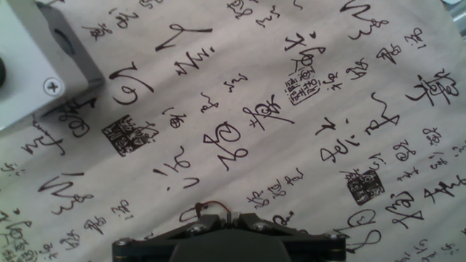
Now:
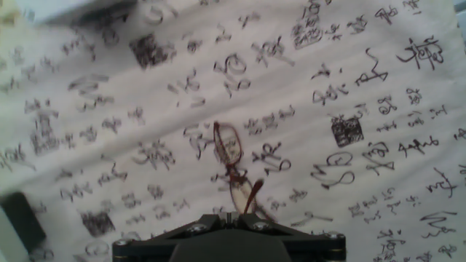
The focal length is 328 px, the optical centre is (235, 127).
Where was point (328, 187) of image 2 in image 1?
[353, 251]
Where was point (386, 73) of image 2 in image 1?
[397, 116]
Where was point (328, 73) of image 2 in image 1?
[332, 126]
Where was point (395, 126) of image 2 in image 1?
[416, 172]
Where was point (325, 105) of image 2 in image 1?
[336, 162]
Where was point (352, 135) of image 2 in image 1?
[372, 189]
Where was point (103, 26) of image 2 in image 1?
[68, 116]
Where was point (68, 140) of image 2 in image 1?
[46, 249]
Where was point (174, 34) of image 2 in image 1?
[152, 111]
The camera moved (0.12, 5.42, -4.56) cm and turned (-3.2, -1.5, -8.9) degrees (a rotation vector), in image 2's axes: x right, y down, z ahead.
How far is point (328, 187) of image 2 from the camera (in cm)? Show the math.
In image 1: (353, 251)
Lens distortion: small
Corrected for the turn = (353, 251) rotated by (3.2, 1.5, 8.9) degrees = (341, 249)
Disparity in y = 249 - 187 = 62 px
Pixels from centre = 249 - 127 = 122 px
Depth = (focal length * move down - pixels from centre * move ahead) / disparity = (328 * 5.42 - 122 * (-4.56)) / 62 = (1777.76 - (-556.32)) / 62 = 2334.08 / 62 = 37.6 cm
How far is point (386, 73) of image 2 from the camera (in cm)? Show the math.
In image 1: (397, 116)
Lens distortion: small
Corrected for the turn = (397, 116) rotated by (3.2, 1.5, 8.9) degrees = (409, 124)
Disparity in y = 124 - 73 = 51 px
Pixels from centre = 124 - 127 = -3 px
Depth = (focal length * move down - pixels from centre * move ahead) / disparity = (328 * 5.42 - (-3) * (-4.56)) / 51 = (1777.76 - 13.68) / 51 = 1764.08 / 51 = 34.6 cm
